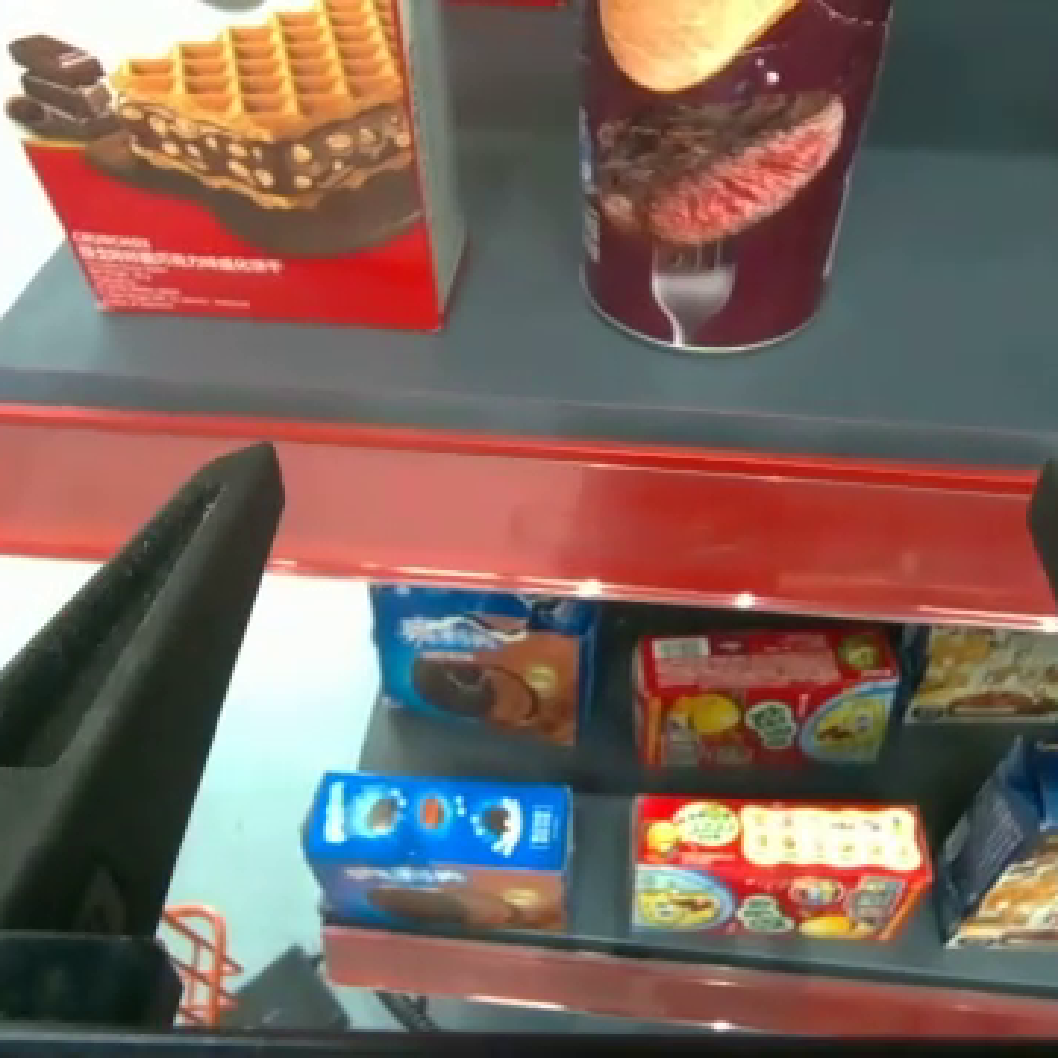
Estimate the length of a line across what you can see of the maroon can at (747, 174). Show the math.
Actual size ≈ 5.8 cm
Opposite edges: (583, 174), (850, 174)
Size in the image = 850 − 583 = 267 px
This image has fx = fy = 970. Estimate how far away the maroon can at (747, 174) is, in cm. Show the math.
Distance from the camera = focal length × actual size / size in the image = 970 × 5.8 / 267 = 21.1 cm
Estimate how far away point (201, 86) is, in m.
0.200
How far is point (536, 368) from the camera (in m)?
0.231
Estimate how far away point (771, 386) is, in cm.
22.5
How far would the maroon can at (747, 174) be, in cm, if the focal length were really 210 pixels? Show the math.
Distance from the camera = focal length × actual size / size in the image = 210 × 5.8 / 267 = 4.6 cm
